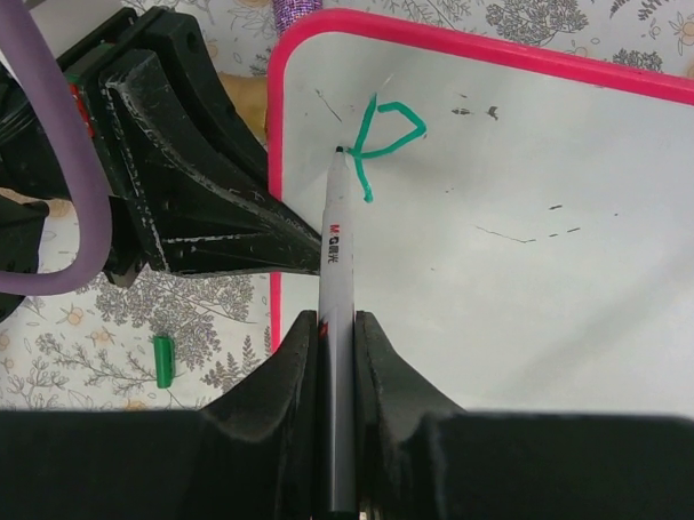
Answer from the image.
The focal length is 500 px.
Q: Find the distance between pixel (572,268) and the camera.
A: It's roughly 20.9 centimetres from the lens.
Q: Tell me the distance from the camera to pixel (5,301).
A: Estimated at 24.8 centimetres.
Q: Camera distance of pixel (216,18)?
A: That's 39.6 centimetres.
Q: When you look at this picture and think about how far things are from the camera, which would you say is nearer, pixel (292,167) or pixel (279,280)?
A: Pixel (292,167).
